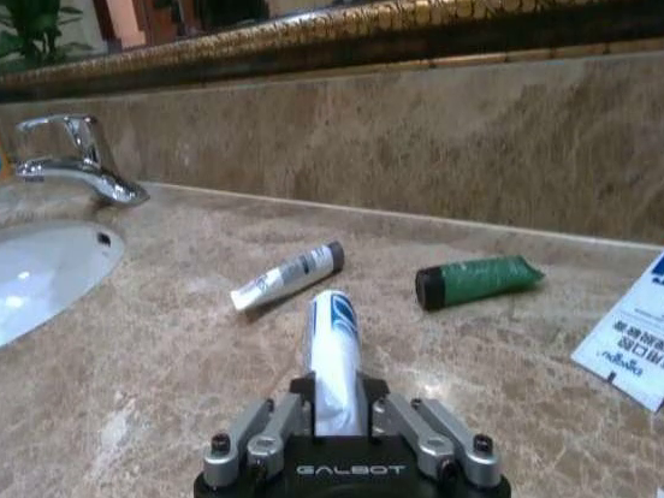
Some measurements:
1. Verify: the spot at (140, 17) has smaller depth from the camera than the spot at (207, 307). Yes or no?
no
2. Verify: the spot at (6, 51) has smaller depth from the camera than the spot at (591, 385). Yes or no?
no
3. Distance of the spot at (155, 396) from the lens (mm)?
290 mm
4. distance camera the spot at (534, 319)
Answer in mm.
302 mm
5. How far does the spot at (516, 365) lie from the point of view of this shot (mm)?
269 mm
